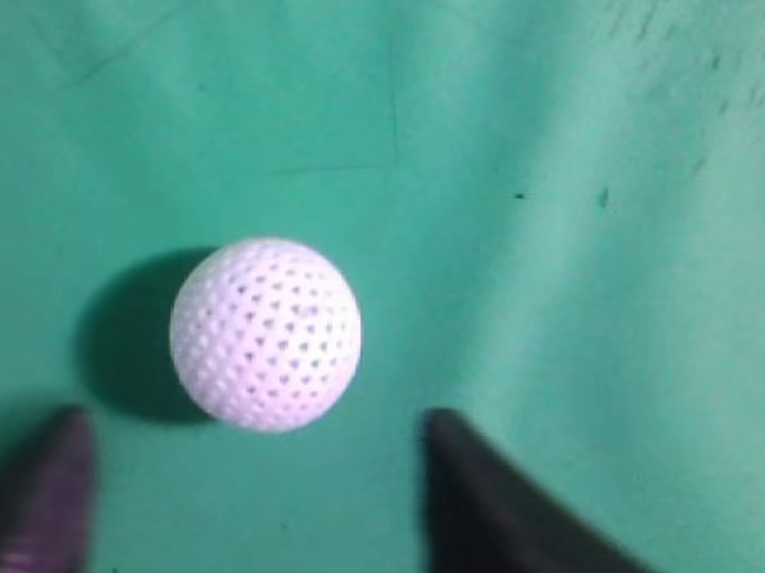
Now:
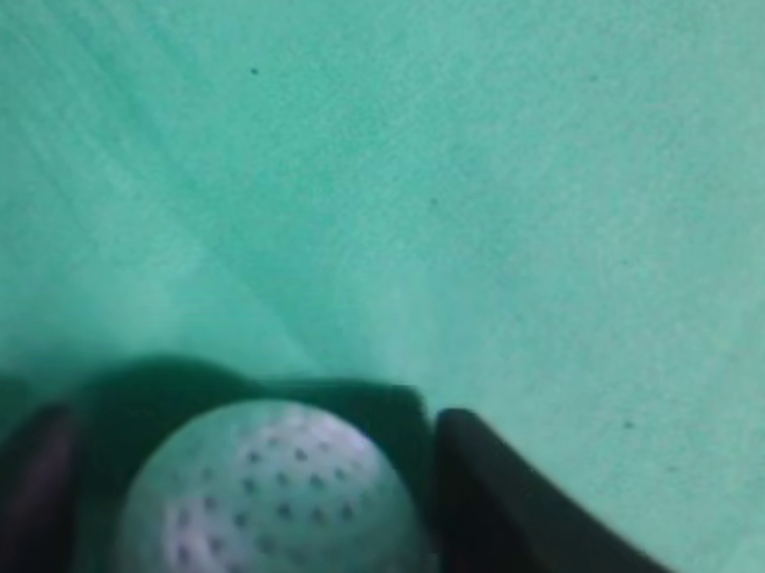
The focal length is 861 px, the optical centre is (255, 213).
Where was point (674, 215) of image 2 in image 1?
out of view
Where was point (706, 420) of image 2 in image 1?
out of view
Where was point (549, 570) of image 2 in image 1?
on the gripper
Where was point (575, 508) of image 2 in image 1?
on the gripper
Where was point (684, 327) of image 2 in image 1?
out of view
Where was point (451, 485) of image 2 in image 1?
on the gripper
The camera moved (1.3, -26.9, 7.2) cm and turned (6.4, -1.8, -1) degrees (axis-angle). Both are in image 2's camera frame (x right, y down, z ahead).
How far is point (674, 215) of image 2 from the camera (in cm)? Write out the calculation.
Same point in image 1: out of view, so can't triangulate
Estimated depth ≈ 14.1 cm
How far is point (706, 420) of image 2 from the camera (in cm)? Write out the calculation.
Same point in image 1: out of view, so can't triangulate
Estimated depth ≈ 14.0 cm
